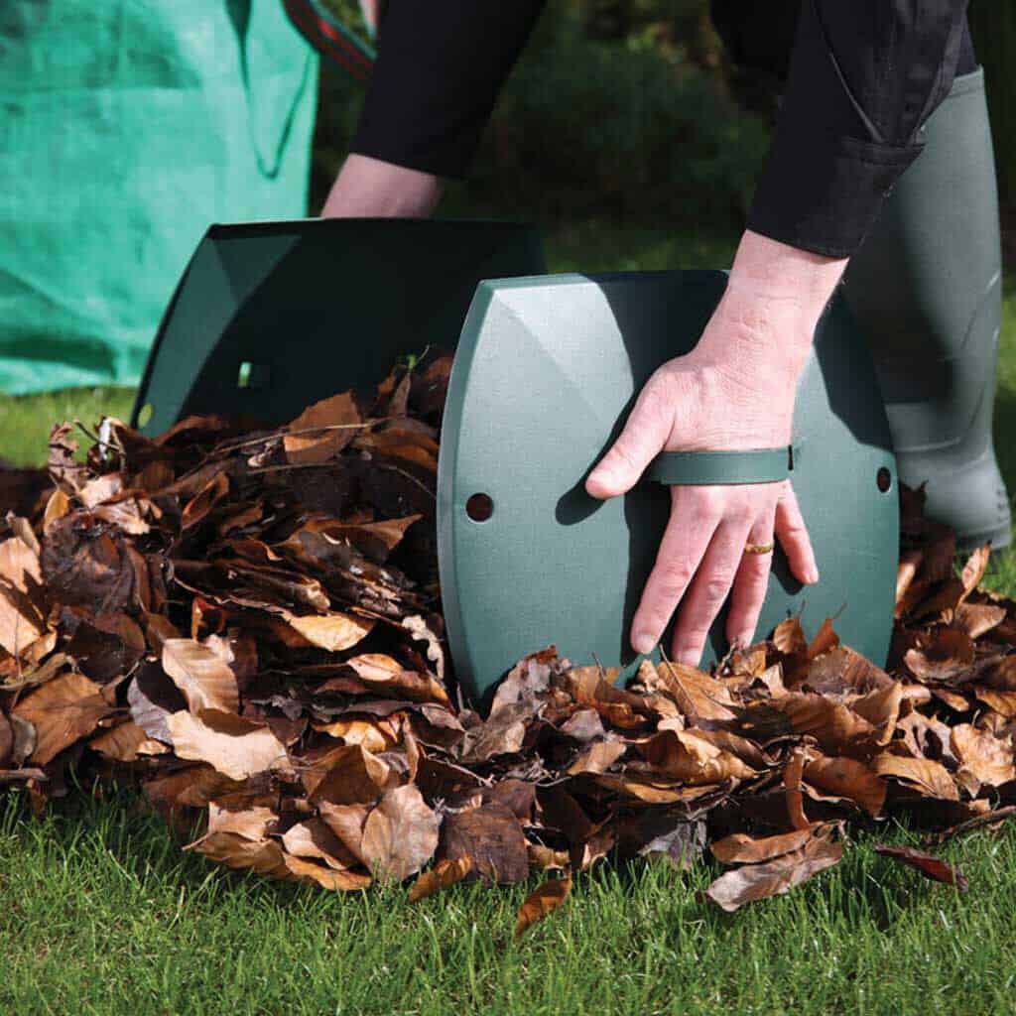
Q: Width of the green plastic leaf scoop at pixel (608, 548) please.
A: Roughly 27 centimeters.
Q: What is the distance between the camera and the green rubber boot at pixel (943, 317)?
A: Maybe 160 centimeters.
